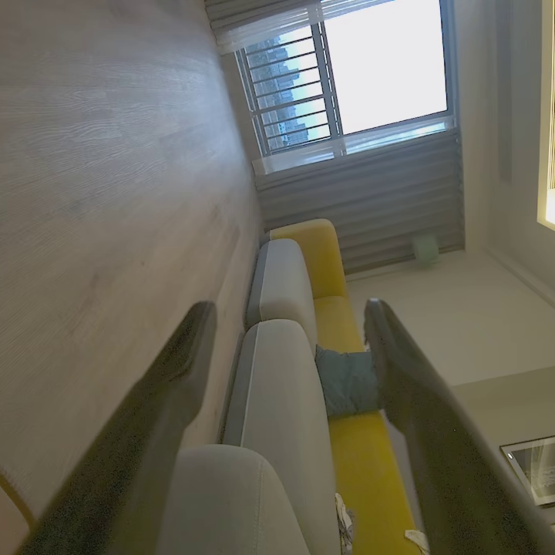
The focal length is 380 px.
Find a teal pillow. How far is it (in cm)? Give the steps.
Location: (345, 368)
Edge pixels: (343, 353), (354, 414)
Apparent span = sqrt((354 - 343)**2 + (414 - 353)**2) = 62 px
Physical span ~ 35.8 cm
Depth = focal length * physical span / apparent span = 380 * 35.8 / 62 = 219.4 cm
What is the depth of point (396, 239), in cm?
401.6
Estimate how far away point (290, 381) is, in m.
1.519
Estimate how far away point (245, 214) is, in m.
2.821
